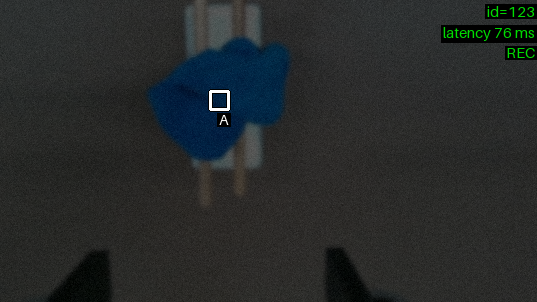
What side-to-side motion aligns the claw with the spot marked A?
left 1.3 cm

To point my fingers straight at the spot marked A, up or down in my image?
up

